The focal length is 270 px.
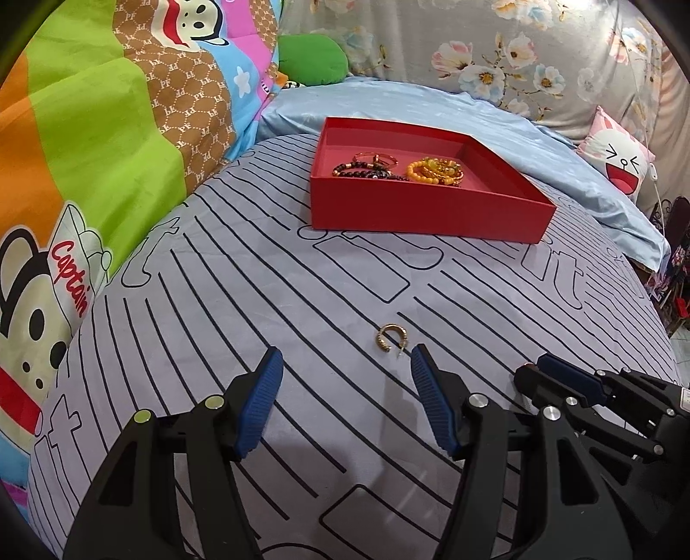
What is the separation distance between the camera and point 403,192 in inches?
7.63

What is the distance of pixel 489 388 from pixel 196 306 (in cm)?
19.4

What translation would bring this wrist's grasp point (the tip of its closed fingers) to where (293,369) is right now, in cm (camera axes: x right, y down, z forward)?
(-2.8, 1.4, 0.7)

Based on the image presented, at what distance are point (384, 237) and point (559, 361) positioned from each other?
0.547 ft

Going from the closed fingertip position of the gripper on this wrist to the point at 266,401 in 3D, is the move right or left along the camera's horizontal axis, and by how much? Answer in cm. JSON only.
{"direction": "left", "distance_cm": 3.0}

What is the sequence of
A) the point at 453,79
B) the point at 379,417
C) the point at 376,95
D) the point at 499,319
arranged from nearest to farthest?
the point at 379,417, the point at 499,319, the point at 376,95, the point at 453,79

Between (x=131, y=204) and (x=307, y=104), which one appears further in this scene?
(x=307, y=104)

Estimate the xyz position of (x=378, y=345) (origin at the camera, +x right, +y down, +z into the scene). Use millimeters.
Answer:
(20, 38, 151)

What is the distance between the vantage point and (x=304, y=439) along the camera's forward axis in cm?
11.1

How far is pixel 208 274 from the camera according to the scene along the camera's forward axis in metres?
0.179

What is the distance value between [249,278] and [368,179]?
0.112m

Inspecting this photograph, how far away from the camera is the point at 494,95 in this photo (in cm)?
85.5

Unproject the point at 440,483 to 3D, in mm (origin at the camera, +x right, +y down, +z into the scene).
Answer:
(47, 99, 95)

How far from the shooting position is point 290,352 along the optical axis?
145mm

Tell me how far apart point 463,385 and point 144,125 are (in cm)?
36.8

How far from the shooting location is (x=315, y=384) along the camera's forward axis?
13.2 centimetres

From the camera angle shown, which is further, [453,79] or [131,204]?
[453,79]

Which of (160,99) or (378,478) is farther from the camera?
(160,99)

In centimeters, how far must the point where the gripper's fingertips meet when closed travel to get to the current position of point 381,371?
2.8

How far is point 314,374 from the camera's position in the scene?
0.447 ft

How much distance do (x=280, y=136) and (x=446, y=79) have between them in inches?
37.92

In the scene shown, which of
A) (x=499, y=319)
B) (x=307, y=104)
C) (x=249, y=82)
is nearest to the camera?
(x=499, y=319)

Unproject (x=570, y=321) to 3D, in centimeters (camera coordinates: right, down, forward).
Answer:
(19.4, 3.6, 16.5)

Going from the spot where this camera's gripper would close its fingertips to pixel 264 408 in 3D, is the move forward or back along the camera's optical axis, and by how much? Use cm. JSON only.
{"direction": "back", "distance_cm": 4.3}

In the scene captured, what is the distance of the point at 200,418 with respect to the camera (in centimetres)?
6.3

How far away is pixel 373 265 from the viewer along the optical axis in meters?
0.195

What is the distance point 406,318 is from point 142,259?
0.731 feet
